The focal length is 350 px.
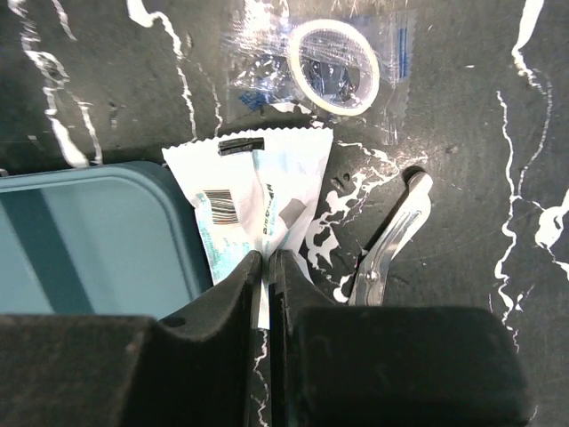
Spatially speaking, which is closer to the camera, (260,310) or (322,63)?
(322,63)

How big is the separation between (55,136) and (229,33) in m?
0.09

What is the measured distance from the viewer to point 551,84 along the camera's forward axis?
0.14 m

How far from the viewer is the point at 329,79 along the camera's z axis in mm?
141

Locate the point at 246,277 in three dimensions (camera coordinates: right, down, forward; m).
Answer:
(-0.012, 0.019, 0.107)

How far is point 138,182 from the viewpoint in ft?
0.45

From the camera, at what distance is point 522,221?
0.16 metres

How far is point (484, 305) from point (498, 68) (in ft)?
0.38

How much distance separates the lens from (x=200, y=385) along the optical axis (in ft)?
0.18

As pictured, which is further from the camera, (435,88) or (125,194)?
(125,194)

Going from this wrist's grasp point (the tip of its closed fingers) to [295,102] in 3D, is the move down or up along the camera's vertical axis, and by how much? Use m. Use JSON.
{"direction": "up", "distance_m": 0.064}

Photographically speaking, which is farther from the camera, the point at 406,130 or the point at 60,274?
the point at 60,274

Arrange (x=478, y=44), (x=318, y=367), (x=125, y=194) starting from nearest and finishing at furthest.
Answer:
(x=318, y=367)
(x=478, y=44)
(x=125, y=194)

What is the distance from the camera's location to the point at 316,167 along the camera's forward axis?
0.14 meters

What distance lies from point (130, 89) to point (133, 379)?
0.14m

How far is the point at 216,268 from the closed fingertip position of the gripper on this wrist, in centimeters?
2.5

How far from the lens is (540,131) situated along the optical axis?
14.3cm

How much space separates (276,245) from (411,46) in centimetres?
9.5

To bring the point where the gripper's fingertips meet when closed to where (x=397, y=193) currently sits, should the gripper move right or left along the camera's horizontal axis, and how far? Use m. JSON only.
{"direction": "right", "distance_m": 0.059}

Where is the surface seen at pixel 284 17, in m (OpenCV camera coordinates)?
(0.000, -0.076, 0.133)

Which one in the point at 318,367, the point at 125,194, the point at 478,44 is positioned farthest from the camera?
the point at 125,194

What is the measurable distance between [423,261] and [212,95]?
0.13 meters

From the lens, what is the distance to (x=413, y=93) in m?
0.14

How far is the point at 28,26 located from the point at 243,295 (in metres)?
0.14

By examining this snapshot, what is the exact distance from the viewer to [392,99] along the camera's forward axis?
14.2cm

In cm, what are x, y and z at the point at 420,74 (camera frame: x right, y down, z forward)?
(5.4, -5.6, 13.8)

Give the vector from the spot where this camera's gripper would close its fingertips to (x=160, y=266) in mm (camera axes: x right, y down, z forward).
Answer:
(-57, 9, 34)
